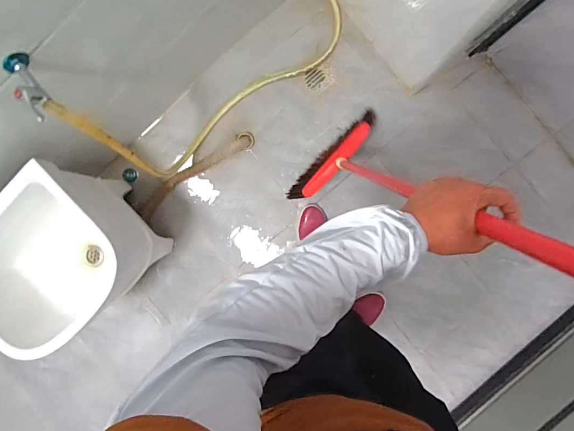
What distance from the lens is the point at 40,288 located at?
3.567 ft

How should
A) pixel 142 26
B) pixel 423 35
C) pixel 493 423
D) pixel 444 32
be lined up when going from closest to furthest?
pixel 444 32, pixel 423 35, pixel 142 26, pixel 493 423

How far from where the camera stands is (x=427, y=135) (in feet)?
4.123

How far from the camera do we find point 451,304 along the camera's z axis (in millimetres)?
1230

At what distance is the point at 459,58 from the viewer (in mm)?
1162

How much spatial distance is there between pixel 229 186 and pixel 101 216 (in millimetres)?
450

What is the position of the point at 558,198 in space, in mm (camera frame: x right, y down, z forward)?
(861, -53, 1191)

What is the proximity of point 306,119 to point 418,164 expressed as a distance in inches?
16.26

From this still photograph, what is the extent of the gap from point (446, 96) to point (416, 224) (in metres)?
1.001

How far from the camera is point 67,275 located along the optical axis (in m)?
1.108

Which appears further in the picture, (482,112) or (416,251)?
(482,112)

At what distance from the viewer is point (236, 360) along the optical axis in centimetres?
26.8

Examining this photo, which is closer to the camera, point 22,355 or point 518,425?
point 22,355

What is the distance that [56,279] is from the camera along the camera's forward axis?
110.2 centimetres

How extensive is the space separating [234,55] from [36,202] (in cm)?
74.2

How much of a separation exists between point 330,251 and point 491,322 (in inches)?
43.89

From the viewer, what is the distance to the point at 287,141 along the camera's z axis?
4.074ft

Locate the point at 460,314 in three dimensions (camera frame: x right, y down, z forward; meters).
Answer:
(0.572, 0.323, 1.231)

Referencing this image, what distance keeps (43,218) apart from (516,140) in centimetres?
140.3

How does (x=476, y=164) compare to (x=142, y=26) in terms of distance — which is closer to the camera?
(x=142, y=26)

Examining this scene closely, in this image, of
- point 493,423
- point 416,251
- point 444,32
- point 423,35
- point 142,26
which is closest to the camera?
point 416,251

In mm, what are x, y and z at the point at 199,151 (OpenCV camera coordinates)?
(-295, -214, 1254)

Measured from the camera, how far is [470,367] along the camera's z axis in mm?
1229
